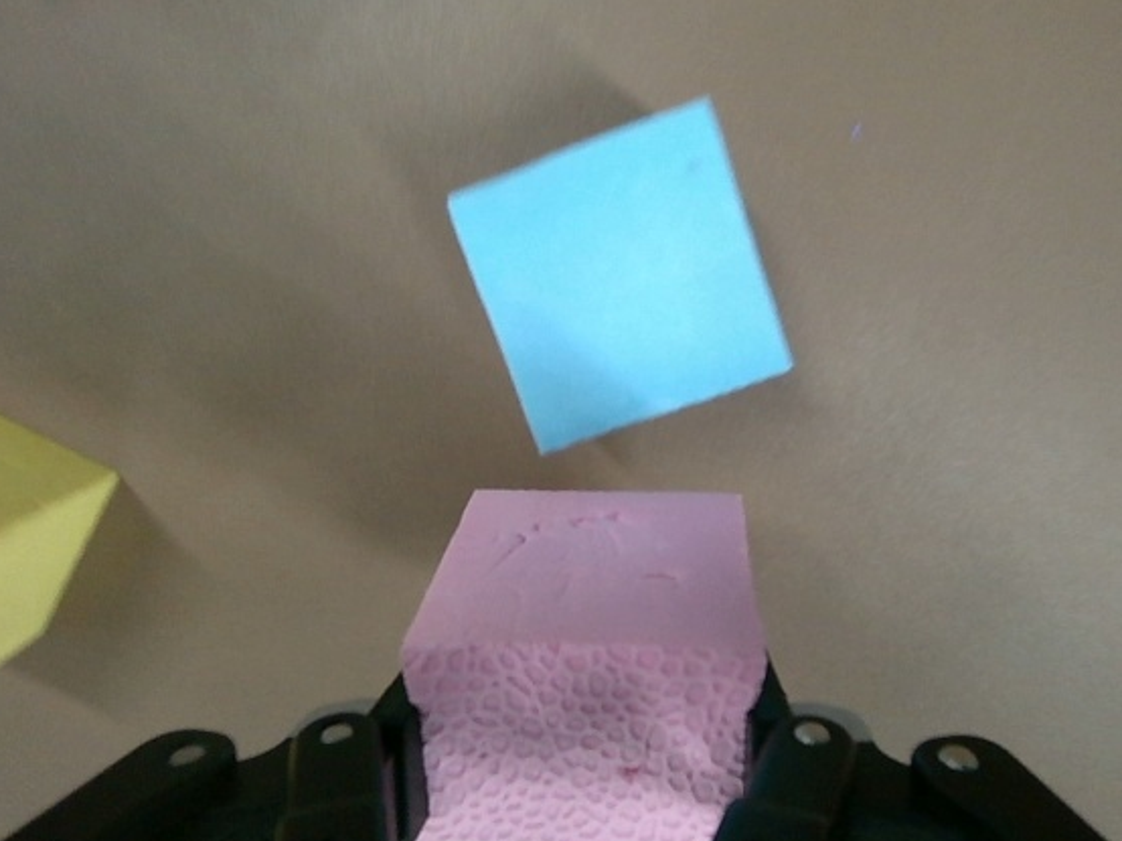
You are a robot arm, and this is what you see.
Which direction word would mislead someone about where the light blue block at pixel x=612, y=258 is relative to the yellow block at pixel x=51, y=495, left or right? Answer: left
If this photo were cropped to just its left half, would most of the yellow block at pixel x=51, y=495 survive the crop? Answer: yes
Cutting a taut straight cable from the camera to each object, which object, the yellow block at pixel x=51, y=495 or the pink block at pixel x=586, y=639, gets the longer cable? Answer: the yellow block
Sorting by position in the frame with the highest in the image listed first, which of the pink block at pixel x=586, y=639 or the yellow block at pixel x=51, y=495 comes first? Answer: the yellow block
